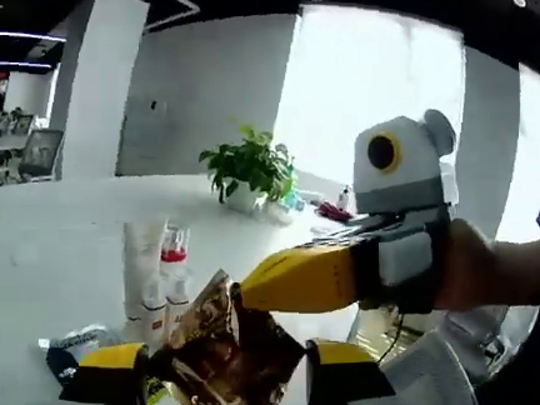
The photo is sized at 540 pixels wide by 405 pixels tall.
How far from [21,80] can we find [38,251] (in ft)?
17.192

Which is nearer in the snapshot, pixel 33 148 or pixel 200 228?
pixel 200 228

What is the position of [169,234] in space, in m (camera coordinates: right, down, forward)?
(-0.133, 0.042, 0.332)

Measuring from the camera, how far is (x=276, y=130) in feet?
8.794

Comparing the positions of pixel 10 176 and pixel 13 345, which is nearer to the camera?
pixel 13 345

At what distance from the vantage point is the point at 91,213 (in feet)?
2.159

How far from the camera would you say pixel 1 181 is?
1.268m

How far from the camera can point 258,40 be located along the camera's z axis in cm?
257.6

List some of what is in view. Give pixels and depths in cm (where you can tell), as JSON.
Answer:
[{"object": "crinkled gold foil pouch", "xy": [225, 370]}, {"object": "red cap", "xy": [174, 256], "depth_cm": 33.6}, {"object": "white tube", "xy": [145, 273], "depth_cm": 29.1}, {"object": "sachet", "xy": [75, 348], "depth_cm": 23.5}, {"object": "white table", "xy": [6, 260], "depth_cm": 31.4}, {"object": "potted plant", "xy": [250, 166], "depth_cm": 102.7}]

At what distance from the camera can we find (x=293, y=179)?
125.2 cm

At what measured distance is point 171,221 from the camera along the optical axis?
0.773 metres

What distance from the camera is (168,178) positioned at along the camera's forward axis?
134.9cm

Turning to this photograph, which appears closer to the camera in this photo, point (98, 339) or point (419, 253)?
point (419, 253)

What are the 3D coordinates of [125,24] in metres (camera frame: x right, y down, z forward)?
(-1.499, -2.087, 2.156)

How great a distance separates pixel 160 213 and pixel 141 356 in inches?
31.43

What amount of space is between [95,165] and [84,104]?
0.746 m

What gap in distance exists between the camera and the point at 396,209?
0.162 m

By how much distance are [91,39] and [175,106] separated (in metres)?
1.400
